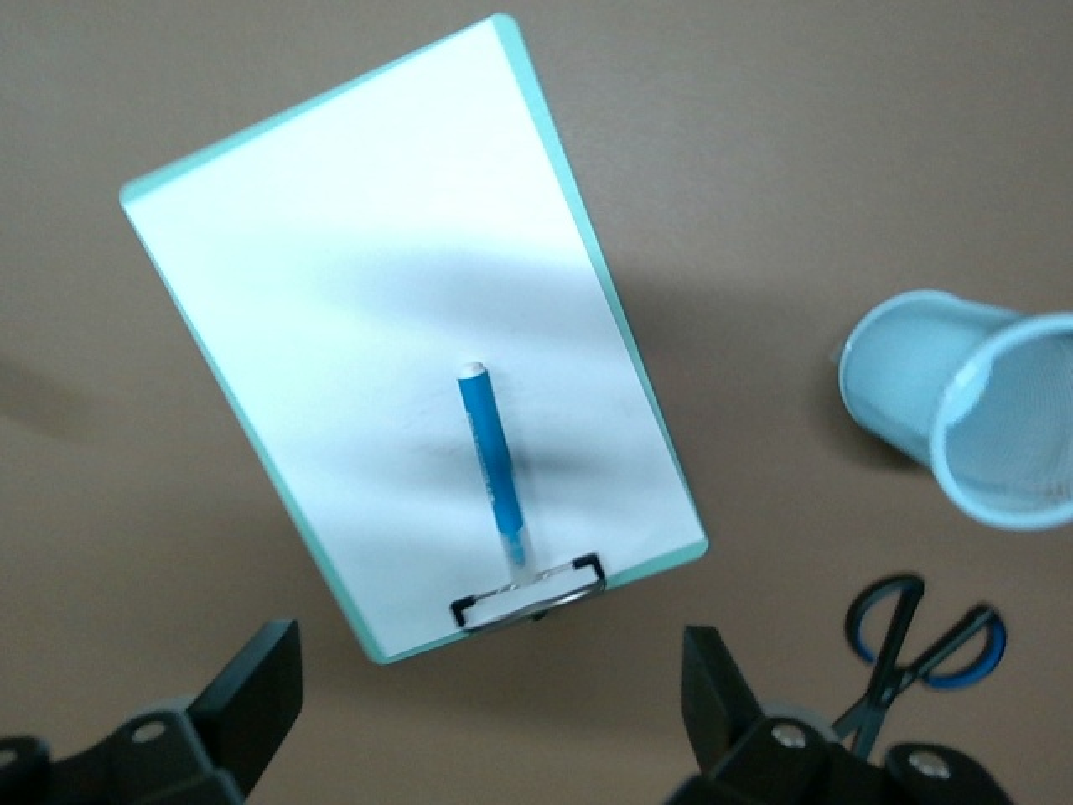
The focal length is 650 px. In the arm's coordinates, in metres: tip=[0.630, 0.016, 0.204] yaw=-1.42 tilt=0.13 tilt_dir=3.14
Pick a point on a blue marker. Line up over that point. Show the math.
Blue marker: at (475, 384)
Going straight down, the gripper lands at: (524, 421)
Error right in the picture ~ -0.026 m
Error up in the picture ~ 0.024 m
Picture right, in the arm's axes = (cos(yaw), sin(yaw)) = (cos(-1.42), sin(-1.42)) = (0.150, -0.989)
Picture up, in the arm's axes = (-sin(yaw), cos(yaw)) = (0.989, 0.150)
Move = error right * picture right + error up * picture up = -0.026 * (0.150, -0.989) + 0.024 * (0.989, 0.150) = (0.020, 0.029) m
Goal = tip + move = (0.630, 0.016) + (0.020, 0.029) = (0.650, 0.045) m
Length of the move = sqrt(0.020**2 + 0.029**2) = 0.035 m
Lined up to begin with (within 0.02 m)? 0.035 >= 0.02, so no
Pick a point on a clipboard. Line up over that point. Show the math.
Clipboard: at (386, 235)
Going straight down, the gripper lands at: (524, 421)
Error right in the picture ~ -0.071 m
Error up in the picture ~ 0.102 m
Picture right, in the arm's axes = (cos(yaw), sin(yaw)) = (cos(-1.42), sin(-1.42)) = (0.150, -0.989)
Picture up, in the arm's axes = (-sin(yaw), cos(yaw)) = (0.989, 0.150)
Move = error right * picture right + error up * picture up = -0.071 * (0.150, -0.989) + 0.102 * (0.989, 0.150) = (0.090, 0.086) m
Goal = tip + move = (0.630, 0.016) + (0.090, 0.086) = (0.720, 0.102) m
Length of the move = sqrt(0.090**2 + 0.086**2) = 0.124 m
Lined up to begin with (within 0.02 m)? 0.124 >= 0.02, so no
